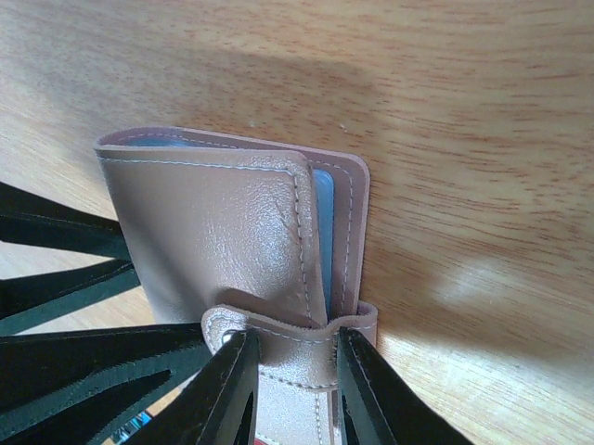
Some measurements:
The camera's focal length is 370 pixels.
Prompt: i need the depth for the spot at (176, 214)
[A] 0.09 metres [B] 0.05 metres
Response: A

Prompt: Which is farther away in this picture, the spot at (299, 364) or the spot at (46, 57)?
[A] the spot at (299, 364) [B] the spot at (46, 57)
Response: B

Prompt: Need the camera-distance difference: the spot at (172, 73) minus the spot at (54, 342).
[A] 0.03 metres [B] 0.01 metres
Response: A

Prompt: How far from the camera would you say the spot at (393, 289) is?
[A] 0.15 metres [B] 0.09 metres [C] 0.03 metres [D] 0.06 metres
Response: B

